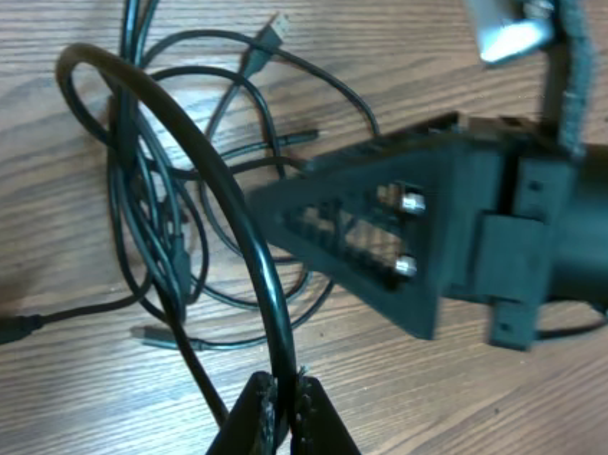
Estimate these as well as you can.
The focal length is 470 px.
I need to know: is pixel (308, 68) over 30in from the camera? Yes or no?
no
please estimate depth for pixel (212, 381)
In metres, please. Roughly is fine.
~0.30m
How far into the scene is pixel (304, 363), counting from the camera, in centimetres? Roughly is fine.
~33cm
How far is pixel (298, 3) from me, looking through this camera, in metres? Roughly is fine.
~0.30m
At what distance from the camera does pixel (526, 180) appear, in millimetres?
~131mm
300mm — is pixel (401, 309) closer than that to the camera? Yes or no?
yes
